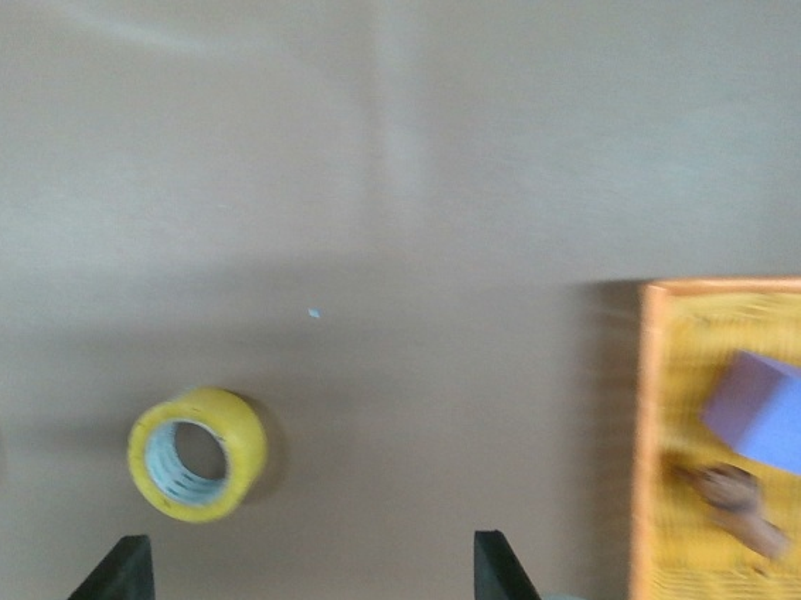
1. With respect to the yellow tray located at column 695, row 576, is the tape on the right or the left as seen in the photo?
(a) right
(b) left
b
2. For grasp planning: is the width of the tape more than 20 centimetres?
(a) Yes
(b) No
b
